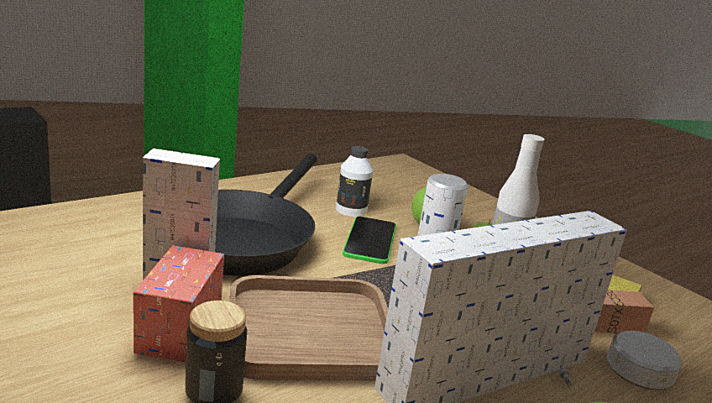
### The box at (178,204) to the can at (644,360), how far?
They're about 61 centimeters apart.

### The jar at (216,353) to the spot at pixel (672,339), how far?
They're about 66 centimeters apart.

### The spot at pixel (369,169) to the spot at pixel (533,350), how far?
They're about 49 centimeters apart.

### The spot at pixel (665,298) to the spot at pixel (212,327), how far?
They're about 75 centimeters apart.

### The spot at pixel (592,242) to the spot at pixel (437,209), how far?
They're about 33 centimeters apart.

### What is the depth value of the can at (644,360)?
80 centimeters or so.

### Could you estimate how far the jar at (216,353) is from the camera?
About 64 centimeters from the camera.

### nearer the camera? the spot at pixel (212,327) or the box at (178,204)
The spot at pixel (212,327), by the look of it.

